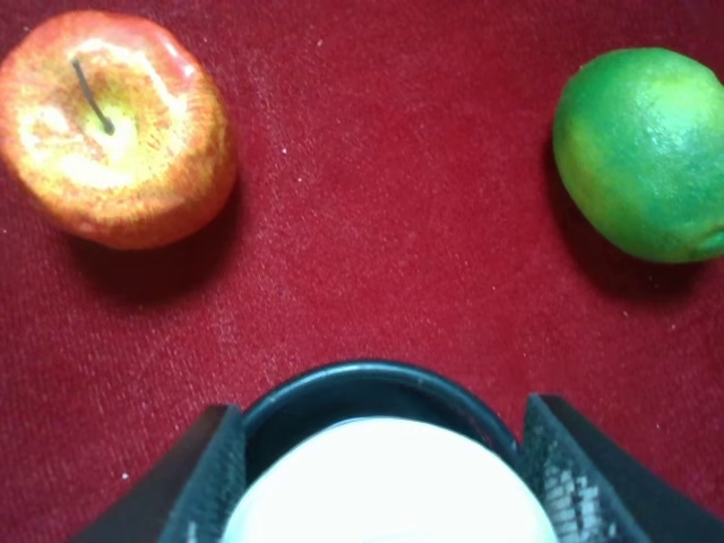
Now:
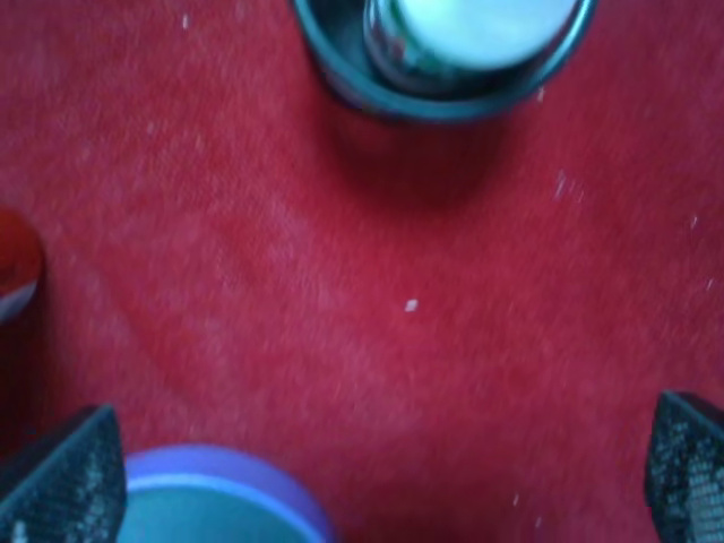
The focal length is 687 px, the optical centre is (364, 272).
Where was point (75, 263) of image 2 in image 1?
out of view
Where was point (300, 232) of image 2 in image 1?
out of view
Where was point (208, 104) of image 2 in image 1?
out of view
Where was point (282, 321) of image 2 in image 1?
out of view
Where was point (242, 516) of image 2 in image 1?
out of view
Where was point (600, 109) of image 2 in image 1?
out of view
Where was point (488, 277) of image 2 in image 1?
out of view
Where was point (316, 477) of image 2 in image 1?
out of view
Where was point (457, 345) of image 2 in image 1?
out of view
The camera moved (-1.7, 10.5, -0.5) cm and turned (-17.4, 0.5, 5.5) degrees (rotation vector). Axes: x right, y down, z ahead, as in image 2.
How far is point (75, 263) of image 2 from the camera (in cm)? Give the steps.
Match in image 1: out of view, so can't triangulate
Depth: about 29.3 cm
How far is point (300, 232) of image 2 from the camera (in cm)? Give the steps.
Match in image 1: out of view, so can't triangulate
Depth: about 29.8 cm
